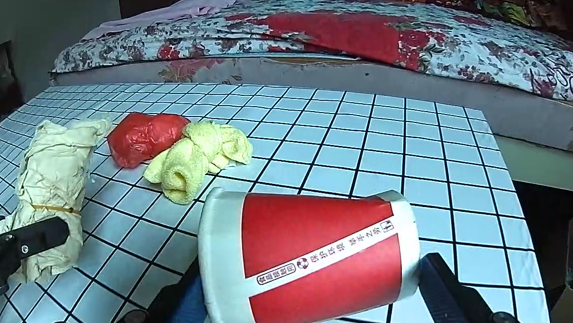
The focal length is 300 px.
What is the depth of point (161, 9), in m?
0.983
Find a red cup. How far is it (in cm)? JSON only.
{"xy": [314, 259], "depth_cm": 10.0}
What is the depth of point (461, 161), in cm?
29.7
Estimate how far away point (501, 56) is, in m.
0.423
